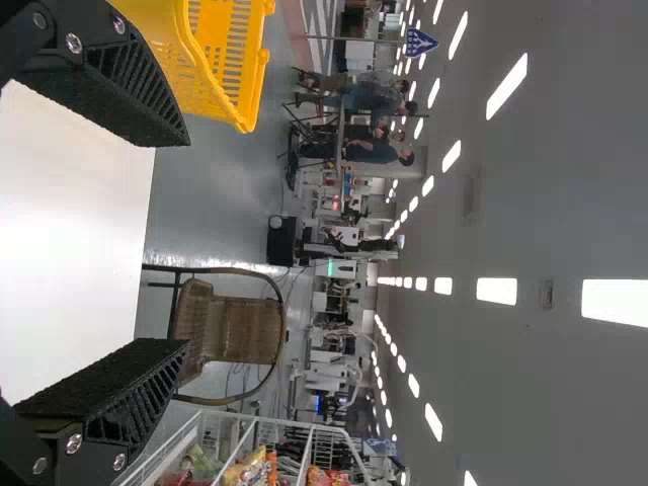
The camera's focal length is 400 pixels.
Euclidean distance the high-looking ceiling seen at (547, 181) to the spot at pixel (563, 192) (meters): 0.308
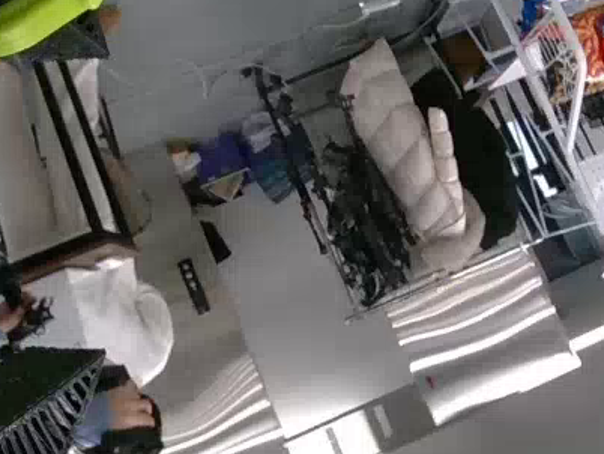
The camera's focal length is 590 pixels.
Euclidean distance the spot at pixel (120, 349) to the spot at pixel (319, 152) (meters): 1.941
